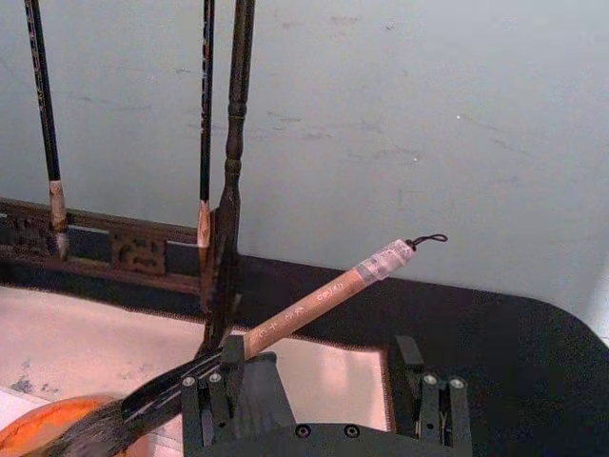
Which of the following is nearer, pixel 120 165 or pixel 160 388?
pixel 160 388

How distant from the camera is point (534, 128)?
40.7cm

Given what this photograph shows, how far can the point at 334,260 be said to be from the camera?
0.493 meters

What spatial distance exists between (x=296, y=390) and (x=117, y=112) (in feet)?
1.259

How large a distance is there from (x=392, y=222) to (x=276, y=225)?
14.7 centimetres

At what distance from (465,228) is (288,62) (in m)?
0.288

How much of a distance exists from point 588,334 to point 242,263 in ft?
1.345

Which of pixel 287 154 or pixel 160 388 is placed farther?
pixel 287 154

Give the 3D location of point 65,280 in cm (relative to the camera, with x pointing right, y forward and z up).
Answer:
(-24.7, 38.7, -5.4)

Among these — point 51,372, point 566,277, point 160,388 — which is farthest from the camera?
point 566,277

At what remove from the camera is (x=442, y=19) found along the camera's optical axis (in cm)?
37.8

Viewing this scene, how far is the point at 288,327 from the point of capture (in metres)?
0.213

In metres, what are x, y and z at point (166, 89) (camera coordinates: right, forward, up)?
(-0.160, 0.438, 0.163)

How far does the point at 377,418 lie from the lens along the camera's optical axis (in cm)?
28.2

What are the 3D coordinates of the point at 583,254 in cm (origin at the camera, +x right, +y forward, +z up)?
(34.5, 45.5, -3.2)

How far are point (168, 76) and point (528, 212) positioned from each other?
452 millimetres

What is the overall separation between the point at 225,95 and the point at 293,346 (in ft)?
0.942

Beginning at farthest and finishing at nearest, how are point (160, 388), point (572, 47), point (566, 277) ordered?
point (566, 277) > point (572, 47) > point (160, 388)

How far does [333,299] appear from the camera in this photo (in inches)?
8.32

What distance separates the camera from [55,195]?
29.1cm

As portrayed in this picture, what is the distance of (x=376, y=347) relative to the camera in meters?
0.351

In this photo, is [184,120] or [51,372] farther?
[184,120]

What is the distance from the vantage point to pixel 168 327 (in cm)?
34.8
